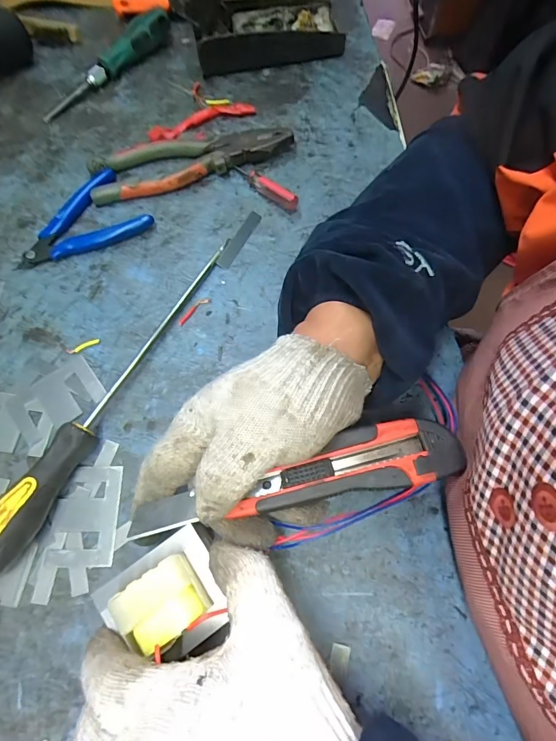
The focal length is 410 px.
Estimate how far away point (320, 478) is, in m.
0.237
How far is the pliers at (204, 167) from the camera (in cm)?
39.2
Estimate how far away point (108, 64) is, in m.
0.432
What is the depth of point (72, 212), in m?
0.362
